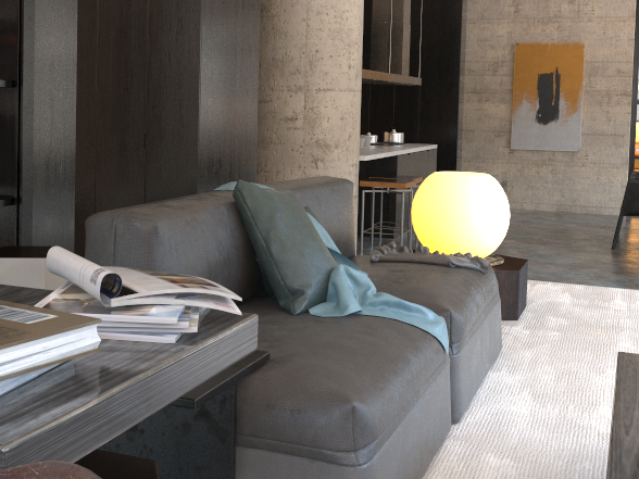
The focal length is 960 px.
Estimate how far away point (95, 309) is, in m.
1.75
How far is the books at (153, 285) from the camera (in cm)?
183.0
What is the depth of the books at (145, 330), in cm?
176.3
